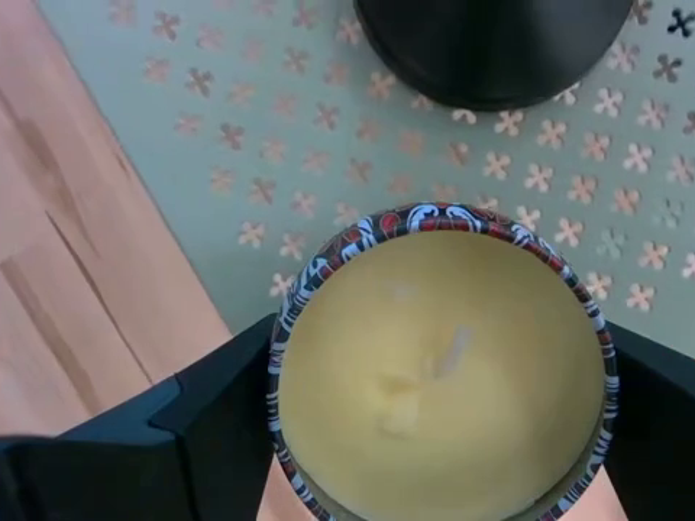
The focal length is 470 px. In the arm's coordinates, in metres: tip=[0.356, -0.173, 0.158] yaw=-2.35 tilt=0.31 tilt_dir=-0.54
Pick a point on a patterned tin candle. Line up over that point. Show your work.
Patterned tin candle: at (442, 398)
Where the gripper would land: (438, 338)
Error right in the picture ≈ 0.001 m
Error up in the picture ≈ -0.008 m
Picture right, in the arm's axes = (cos(yaw), sin(yaw)) = (cos(-2.35), sin(-2.35)) = (-0.703, -0.711)
Picture up, in the arm's axes = (-sin(yaw), cos(yaw)) = (0.711, -0.703)
Move = error right × picture right + error up × picture up = 0.001 × (-0.703, -0.711) + (-0.008) × (0.711, -0.703) = (-0.006, 0.005) m
New position = tip + move = (0.356, -0.173) + (-0.006, 0.005) = (0.350, -0.168) m
Distance to move = √((-0.006)² + 0.005²) = 0.008 m
Lined up before moving (within 0.02 m)? 0.008 < 0.02, so yes
